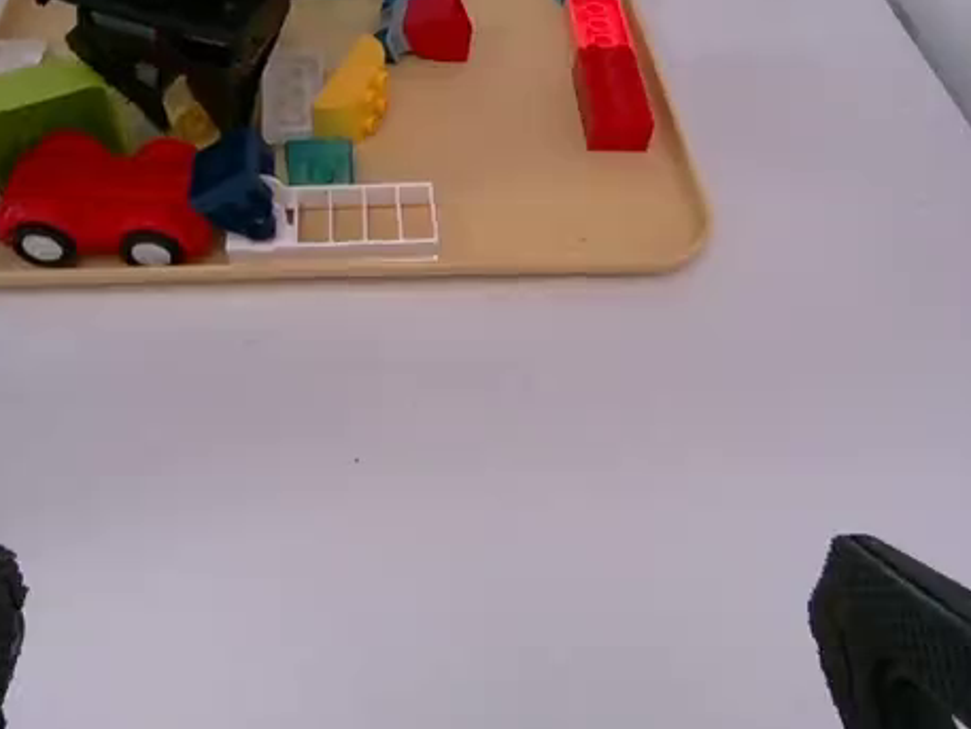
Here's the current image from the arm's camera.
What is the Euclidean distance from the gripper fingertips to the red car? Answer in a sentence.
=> That's about 31.6 centimeters.
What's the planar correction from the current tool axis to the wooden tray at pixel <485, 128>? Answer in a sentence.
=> You'd move 3.3 centimeters to the right and 4.9 centimeters down.
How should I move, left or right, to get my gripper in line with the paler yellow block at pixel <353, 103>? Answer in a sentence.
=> That's left.
